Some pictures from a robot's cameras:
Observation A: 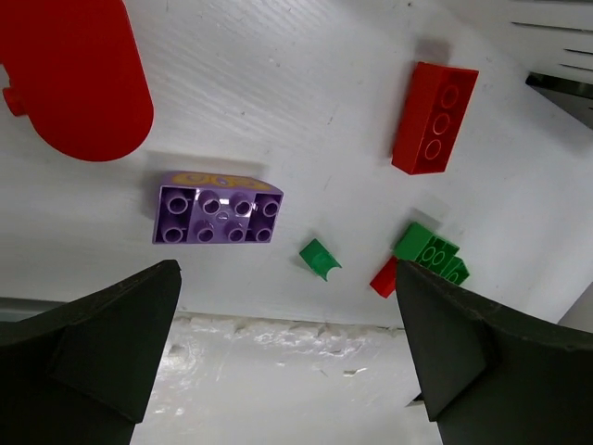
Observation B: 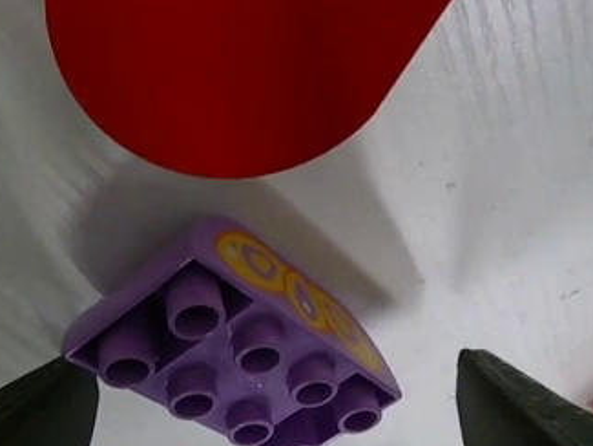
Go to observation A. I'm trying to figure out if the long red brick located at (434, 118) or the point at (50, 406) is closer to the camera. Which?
point at (50, 406)
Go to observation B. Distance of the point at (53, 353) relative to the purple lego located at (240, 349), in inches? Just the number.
1.8
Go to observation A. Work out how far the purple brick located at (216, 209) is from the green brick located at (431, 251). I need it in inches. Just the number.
7.3
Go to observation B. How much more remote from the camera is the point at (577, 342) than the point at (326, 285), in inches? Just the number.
1.3
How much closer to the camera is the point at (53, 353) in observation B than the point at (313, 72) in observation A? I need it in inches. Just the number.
1.7
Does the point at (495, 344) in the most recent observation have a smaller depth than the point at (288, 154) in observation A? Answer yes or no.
Yes
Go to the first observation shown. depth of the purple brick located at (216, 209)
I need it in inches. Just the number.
6.9
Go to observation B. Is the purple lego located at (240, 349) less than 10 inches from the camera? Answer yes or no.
Yes
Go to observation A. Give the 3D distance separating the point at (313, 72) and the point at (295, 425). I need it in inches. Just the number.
12.9
